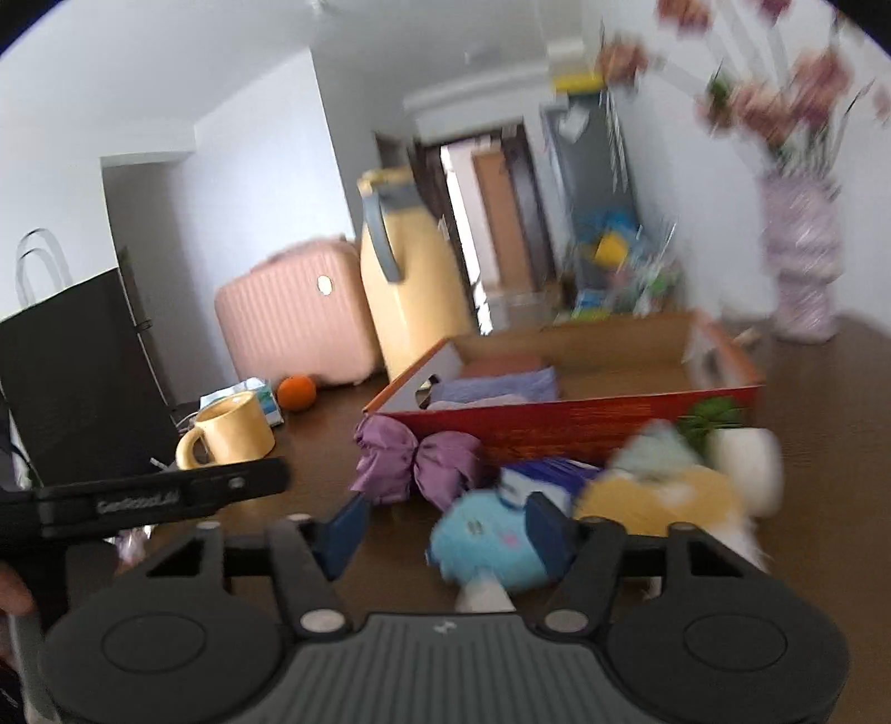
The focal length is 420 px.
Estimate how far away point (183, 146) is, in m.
2.471
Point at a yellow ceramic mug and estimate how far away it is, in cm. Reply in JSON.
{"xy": [229, 431], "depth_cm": 45.9}
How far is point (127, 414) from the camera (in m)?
0.473
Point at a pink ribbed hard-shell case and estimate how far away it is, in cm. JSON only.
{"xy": [295, 333], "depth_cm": 64.1}
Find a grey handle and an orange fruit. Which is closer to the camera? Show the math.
Grey handle: at (380, 238), depth: about 46.8 cm
Orange fruit: at (295, 393), depth: about 61.0 cm
Depths: 46.8 < 61.0
Closer to the camera: grey handle
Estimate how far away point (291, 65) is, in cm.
214.5
